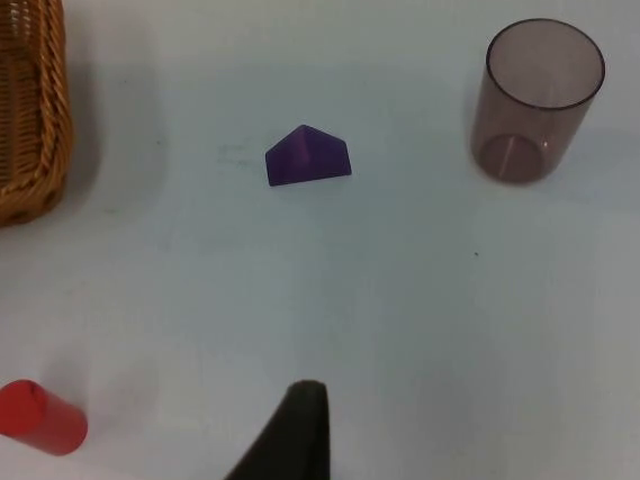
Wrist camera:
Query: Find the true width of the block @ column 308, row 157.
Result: 1.5 in
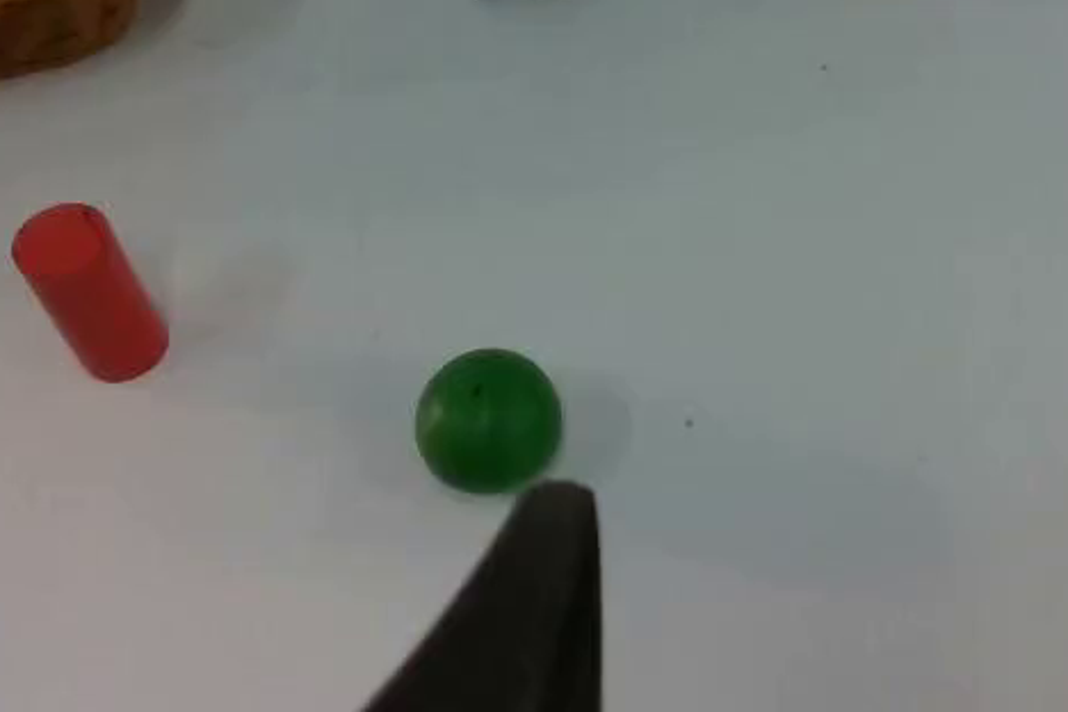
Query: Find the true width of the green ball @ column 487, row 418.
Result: 1.7 in
